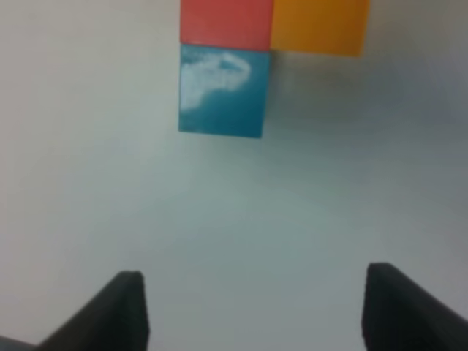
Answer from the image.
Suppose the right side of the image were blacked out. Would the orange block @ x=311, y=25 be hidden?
yes
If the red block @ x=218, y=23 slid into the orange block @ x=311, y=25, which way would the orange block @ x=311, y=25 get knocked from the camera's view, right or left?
right
